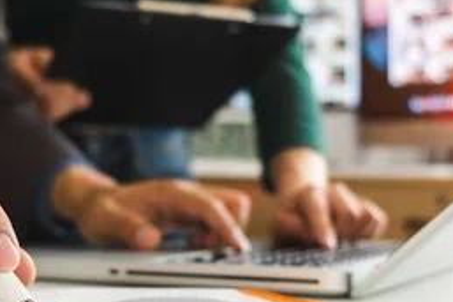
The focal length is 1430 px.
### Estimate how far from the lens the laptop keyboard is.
~873 mm

